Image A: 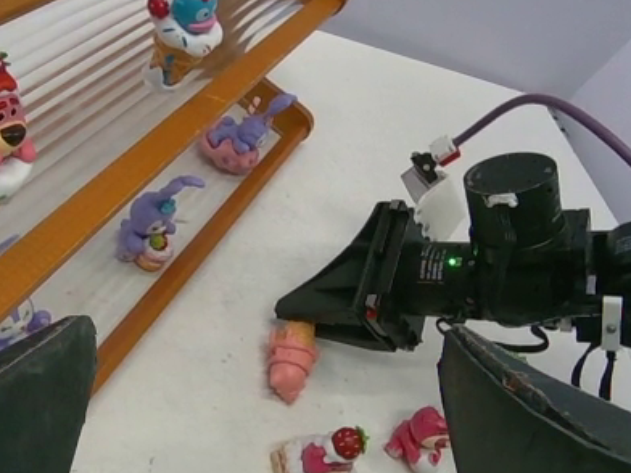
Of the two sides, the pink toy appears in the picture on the right.
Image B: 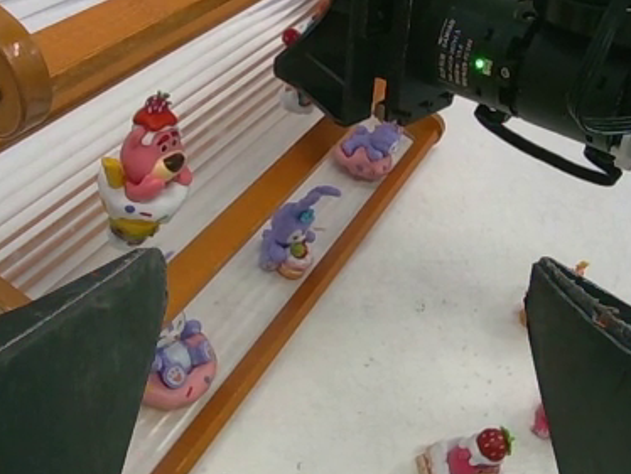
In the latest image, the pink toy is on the left.
